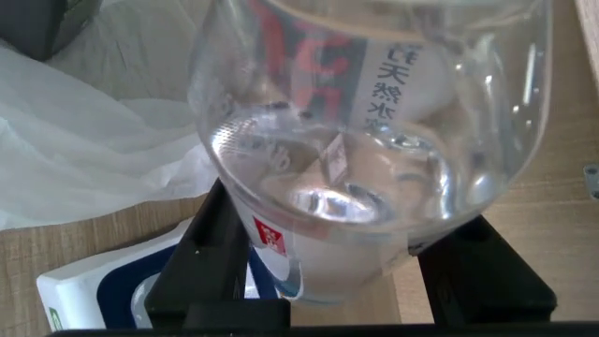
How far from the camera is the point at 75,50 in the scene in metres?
0.199

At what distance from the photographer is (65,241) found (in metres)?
0.178

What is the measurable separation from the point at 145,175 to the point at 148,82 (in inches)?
4.37

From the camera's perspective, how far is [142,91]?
0.736ft

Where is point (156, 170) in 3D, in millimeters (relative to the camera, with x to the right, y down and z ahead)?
(-70, 2, 151)

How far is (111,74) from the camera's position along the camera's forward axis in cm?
21.2

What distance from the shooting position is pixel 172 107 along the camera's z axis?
0.776 feet

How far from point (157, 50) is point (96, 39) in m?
0.041

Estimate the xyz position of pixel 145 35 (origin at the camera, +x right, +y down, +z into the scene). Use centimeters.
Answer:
(-11.7, -10.1, 23.2)

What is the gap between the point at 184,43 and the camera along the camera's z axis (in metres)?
0.253

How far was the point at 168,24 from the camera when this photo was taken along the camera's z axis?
0.802ft

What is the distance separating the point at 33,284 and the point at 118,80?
13.6cm

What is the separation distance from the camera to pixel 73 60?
0.198 m

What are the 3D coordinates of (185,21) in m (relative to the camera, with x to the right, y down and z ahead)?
(-0.094, -0.122, 0.255)

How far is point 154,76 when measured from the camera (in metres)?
0.232

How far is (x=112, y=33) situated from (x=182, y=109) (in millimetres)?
70
